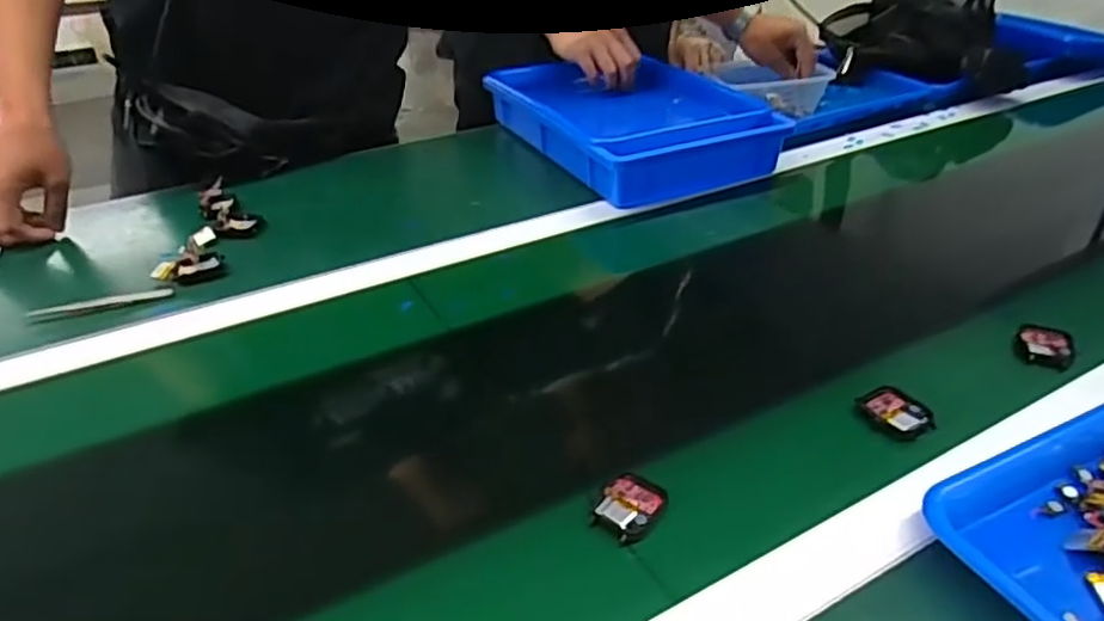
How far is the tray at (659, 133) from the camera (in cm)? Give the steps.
Edge pixels: (511, 133), (792, 119)
Physical size ≈ 36.1 cm
Size in pixels = sqrt((792 - 511)^2 + (133 - 119)^2) = 281 px
Focal length ≈ 730 px
Depth = focal length * physical size / size in pixels = 730 * 36.1 / 281 = 93.8 cm
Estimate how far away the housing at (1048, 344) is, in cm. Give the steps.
Edge pixels: (1014, 339), (1075, 353)
Physical size ≈ 5.0 cm
Size in pixels = sqrt((1075 - 1014)^2 + (353 - 339)^2) = 63 px
Depth = focal length * physical size / size in pixels = 730 * 5.0 / 63 = 57.9 cm
